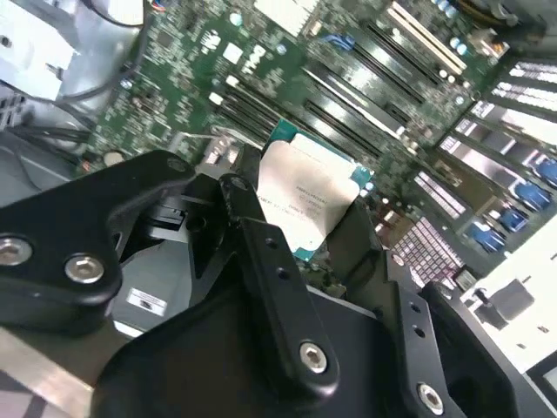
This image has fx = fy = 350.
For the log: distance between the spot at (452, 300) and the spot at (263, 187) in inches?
3 inches
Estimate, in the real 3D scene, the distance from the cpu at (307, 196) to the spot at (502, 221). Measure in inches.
7 inches
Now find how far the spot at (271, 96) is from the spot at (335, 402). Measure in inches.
11 inches
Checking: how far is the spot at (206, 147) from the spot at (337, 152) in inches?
9 inches
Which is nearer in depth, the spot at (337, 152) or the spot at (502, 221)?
The spot at (337, 152)
